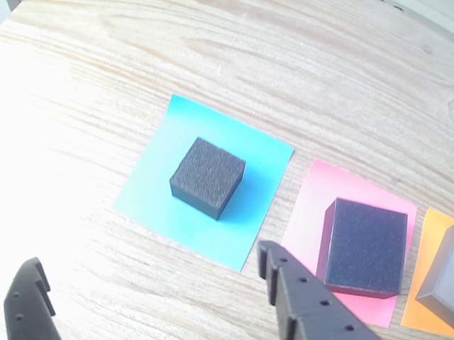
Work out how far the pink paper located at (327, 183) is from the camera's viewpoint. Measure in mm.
around 330 millimetres
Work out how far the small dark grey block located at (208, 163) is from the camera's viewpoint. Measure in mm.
around 299 millimetres
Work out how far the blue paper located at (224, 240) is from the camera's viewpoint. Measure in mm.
around 303 millimetres
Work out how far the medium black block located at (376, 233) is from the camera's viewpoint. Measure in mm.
around 274 millimetres
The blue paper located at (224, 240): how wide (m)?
around 0.141 metres
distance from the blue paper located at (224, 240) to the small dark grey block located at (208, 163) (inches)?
around 3.0 inches
